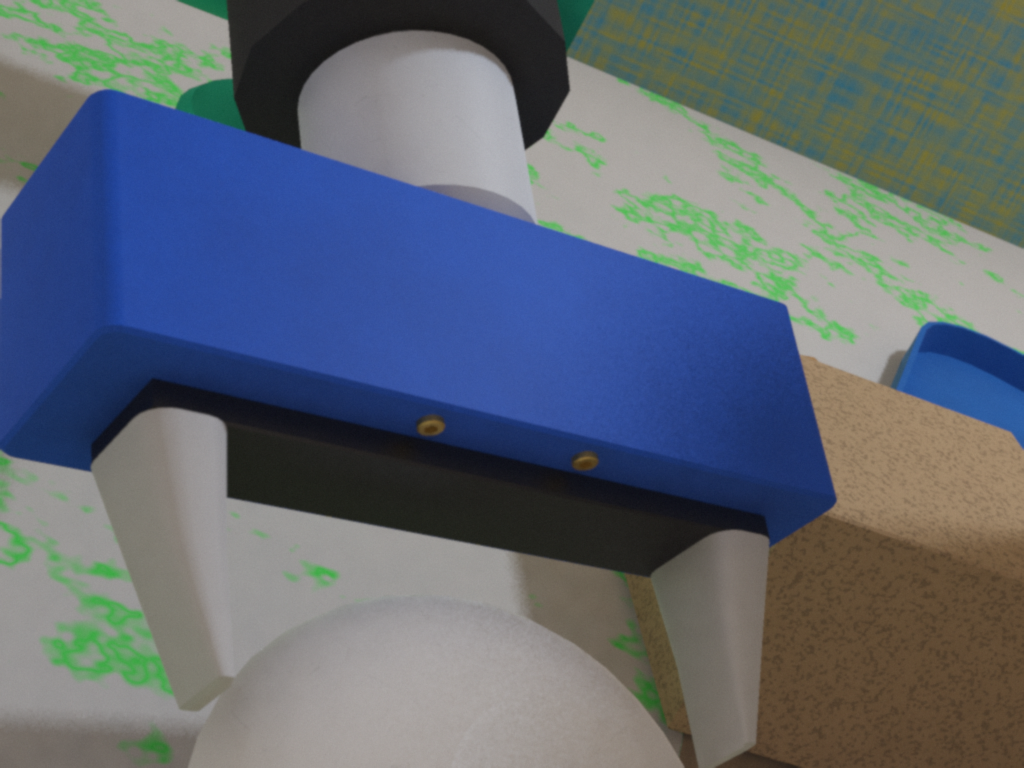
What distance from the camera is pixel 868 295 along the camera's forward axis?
2.962 ft

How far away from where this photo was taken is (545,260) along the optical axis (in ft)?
1.11

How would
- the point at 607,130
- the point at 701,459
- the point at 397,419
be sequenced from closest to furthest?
the point at 397,419 → the point at 701,459 → the point at 607,130

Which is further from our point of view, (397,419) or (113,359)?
(397,419)

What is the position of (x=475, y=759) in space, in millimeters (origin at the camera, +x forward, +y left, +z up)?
(278, 6, -58)

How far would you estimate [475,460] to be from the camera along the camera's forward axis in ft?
1.04

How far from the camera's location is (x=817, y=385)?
0.53 metres

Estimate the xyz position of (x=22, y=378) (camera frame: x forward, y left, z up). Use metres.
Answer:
(0.293, 0.080, 0.001)

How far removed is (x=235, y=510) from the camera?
48.3 centimetres

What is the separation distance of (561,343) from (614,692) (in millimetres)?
65

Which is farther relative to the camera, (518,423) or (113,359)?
(518,423)

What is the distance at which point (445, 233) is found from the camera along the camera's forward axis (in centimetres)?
32.6

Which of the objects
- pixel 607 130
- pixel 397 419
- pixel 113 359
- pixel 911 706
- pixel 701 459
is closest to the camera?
pixel 113 359

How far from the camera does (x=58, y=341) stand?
0.28 metres

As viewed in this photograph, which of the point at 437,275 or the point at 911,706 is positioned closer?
the point at 437,275

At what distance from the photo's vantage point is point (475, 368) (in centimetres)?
31.3

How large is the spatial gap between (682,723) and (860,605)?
57 millimetres

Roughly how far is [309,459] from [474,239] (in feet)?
0.18

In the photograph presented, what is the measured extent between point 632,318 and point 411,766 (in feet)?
0.36

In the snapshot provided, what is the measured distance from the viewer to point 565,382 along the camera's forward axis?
32.5 cm

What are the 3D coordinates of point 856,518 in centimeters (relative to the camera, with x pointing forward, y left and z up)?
(45.4, -8.8, -3.4)

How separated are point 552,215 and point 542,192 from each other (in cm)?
2.6

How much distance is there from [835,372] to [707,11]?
553 mm
